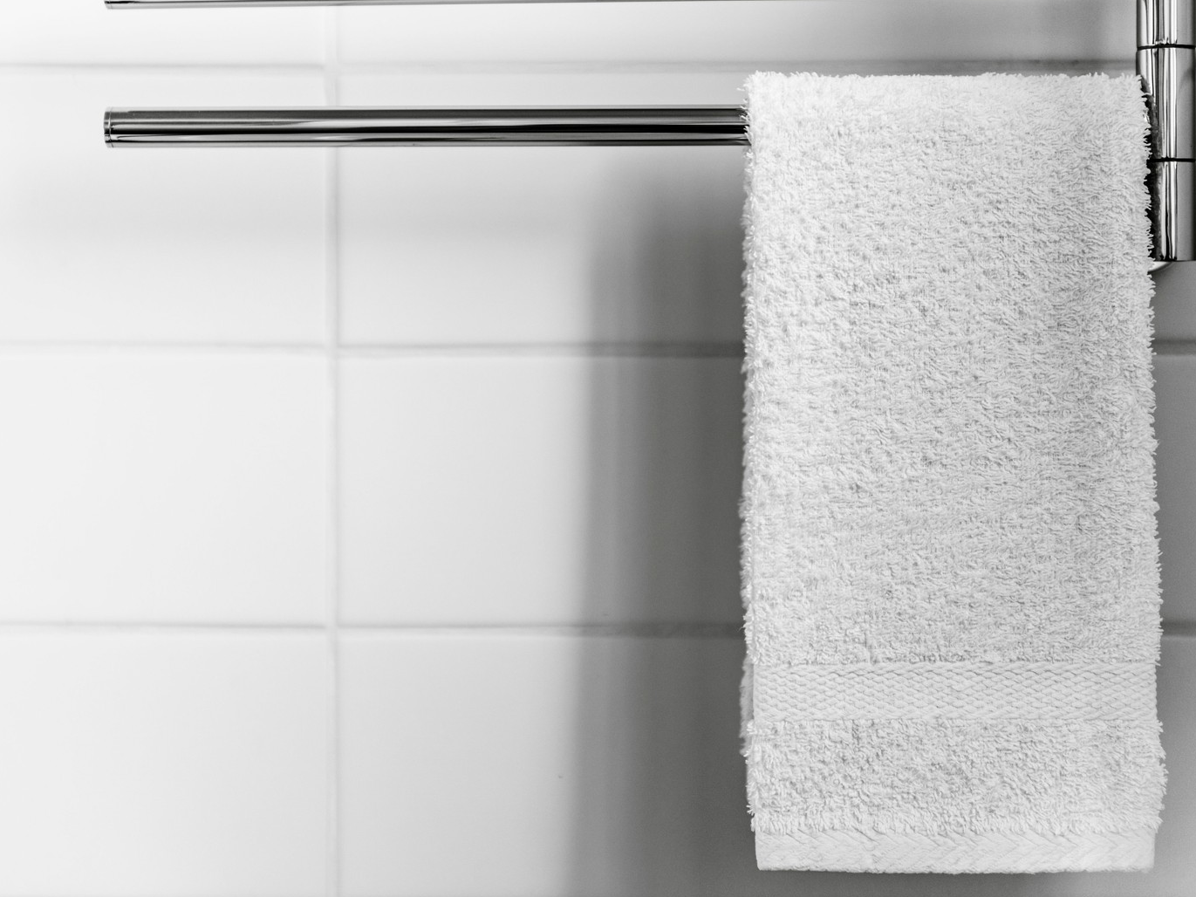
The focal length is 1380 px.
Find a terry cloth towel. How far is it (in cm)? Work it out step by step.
Position in the image: (950, 476)
Edges: (944, 81), (957, 865)
Size in the image = sqrt((957 - 944)**2 + (865 - 81)**2) = 784 px
Actual size ~ 28.5 cm
Distance = focal length * actual size / size in the image = 1380 * 28.5 / 784 = 50.2 cm
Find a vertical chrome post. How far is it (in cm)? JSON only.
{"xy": [1168, 34], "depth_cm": 51.4}
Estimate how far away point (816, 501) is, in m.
0.502
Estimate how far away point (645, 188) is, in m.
0.569
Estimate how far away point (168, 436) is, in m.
0.572
